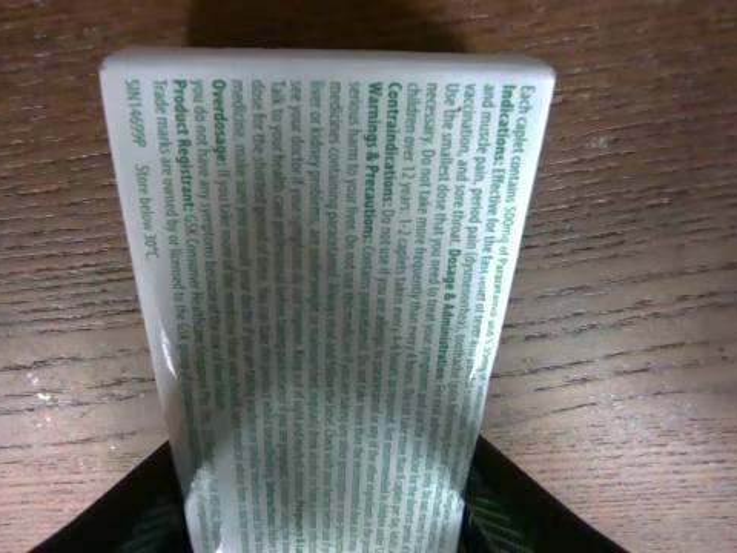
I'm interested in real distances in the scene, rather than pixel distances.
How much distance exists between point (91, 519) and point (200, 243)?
1.47 inches

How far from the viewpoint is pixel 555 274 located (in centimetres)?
9.8

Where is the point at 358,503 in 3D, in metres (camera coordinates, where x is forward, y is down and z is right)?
(0.080, 0.037, -0.002)

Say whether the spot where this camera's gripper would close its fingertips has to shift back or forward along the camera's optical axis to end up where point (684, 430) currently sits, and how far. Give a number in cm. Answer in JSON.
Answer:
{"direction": "forward", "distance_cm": 2.1}

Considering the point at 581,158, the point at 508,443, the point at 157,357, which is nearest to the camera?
the point at 157,357

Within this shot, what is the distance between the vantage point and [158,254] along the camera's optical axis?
61 millimetres

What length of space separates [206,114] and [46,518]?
4.54 inches

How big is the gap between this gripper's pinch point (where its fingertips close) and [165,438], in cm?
3.9

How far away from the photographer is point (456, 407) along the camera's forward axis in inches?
2.94

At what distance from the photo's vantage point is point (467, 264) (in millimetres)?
66

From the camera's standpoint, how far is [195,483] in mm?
76

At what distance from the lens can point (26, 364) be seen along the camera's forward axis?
9.8 centimetres

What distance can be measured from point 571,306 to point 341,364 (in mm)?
54

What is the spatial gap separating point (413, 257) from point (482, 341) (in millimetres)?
17

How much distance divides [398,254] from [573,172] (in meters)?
0.04

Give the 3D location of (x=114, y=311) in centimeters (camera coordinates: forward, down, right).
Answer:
(9.4, 0.7, -5.0)

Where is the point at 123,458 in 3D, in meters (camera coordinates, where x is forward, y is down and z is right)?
(0.109, 0.042, -0.056)

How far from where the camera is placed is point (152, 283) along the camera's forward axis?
0.06 metres

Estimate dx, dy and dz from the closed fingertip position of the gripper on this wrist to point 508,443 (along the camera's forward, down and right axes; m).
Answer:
(0.019, 0.003, 0.040)

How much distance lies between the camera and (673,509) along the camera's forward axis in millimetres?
126

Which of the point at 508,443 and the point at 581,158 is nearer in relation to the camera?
the point at 581,158

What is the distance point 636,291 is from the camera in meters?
0.10

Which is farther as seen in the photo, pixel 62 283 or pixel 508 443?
pixel 508 443

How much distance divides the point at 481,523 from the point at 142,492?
0.05m

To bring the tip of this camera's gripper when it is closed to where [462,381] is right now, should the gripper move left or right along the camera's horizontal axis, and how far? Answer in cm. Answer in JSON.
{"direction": "right", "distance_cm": 2.2}

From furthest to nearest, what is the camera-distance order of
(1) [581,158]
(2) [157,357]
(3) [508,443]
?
(3) [508,443], (1) [581,158], (2) [157,357]
